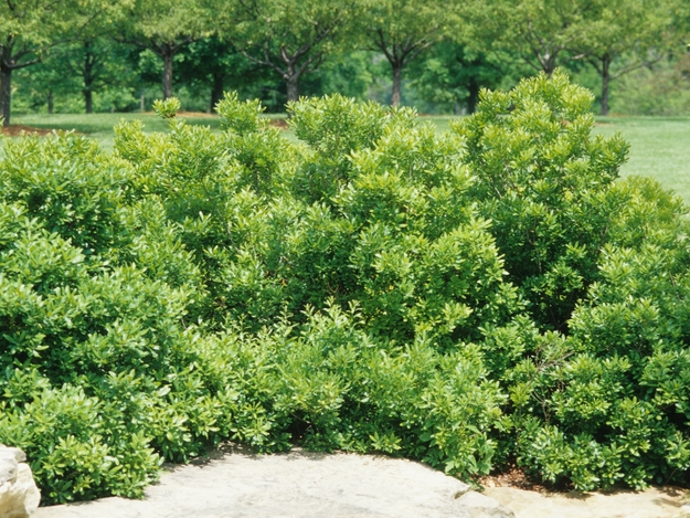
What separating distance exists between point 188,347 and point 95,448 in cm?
121

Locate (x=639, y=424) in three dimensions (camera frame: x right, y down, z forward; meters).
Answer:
(2.30, 1.29, 6.72)

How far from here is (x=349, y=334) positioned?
689 cm

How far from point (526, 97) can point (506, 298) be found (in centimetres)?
226

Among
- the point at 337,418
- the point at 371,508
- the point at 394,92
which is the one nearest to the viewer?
the point at 371,508

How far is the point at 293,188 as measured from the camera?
26.2ft

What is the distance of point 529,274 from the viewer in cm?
800

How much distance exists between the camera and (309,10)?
96.8ft

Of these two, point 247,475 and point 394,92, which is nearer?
point 247,475

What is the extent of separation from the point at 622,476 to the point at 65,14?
2435cm

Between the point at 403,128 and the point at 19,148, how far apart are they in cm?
328

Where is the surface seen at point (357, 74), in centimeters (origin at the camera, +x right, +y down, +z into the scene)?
(78, -1184, 5550)

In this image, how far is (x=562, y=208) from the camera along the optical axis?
25.4 ft

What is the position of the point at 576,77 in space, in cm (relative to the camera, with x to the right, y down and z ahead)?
(1527, -1192, 5681)

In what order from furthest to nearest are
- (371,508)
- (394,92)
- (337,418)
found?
1. (394,92)
2. (337,418)
3. (371,508)

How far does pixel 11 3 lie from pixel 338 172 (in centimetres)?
2111

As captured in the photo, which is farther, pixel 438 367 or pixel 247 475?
pixel 438 367

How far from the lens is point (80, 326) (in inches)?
227

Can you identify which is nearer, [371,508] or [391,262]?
[371,508]

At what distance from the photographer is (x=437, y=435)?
633 centimetres

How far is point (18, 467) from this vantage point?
4651 millimetres

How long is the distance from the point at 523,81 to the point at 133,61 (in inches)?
1587

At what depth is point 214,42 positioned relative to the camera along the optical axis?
40802mm
